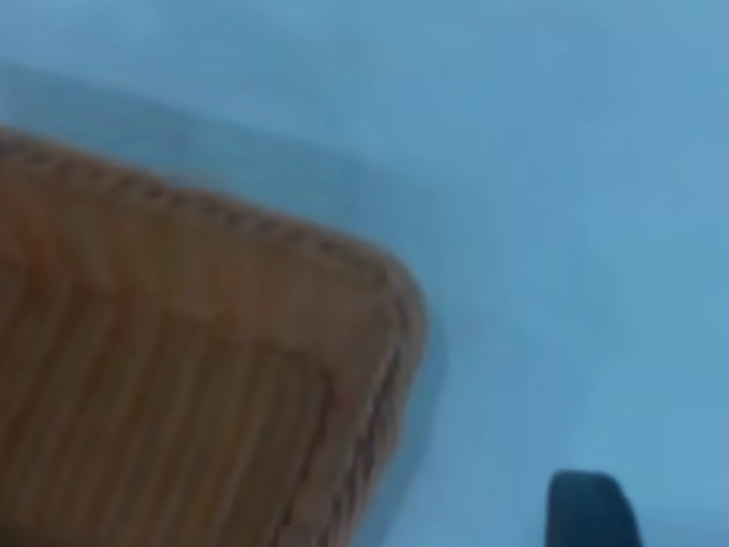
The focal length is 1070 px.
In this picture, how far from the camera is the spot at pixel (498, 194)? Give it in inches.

About 19.6 inches.

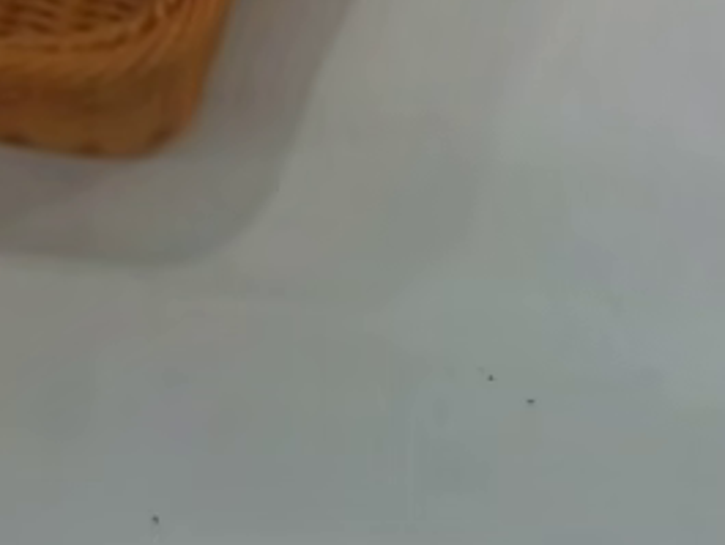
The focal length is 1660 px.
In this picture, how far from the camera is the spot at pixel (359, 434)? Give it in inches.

About 18.2 inches.

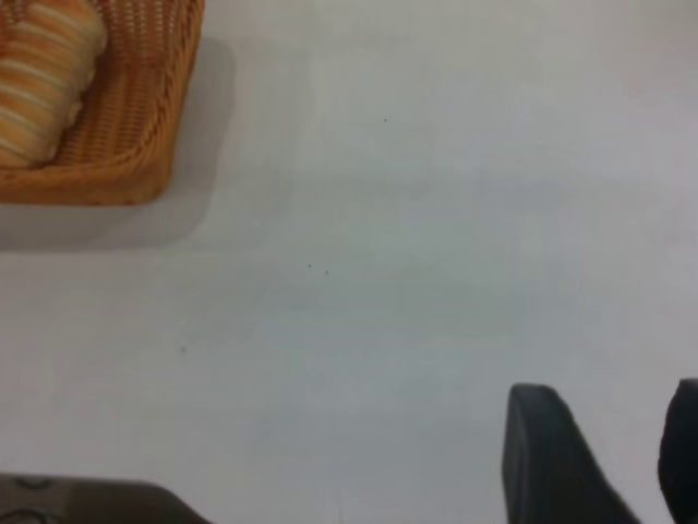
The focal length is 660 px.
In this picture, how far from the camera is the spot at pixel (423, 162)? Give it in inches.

About 19.8 inches.

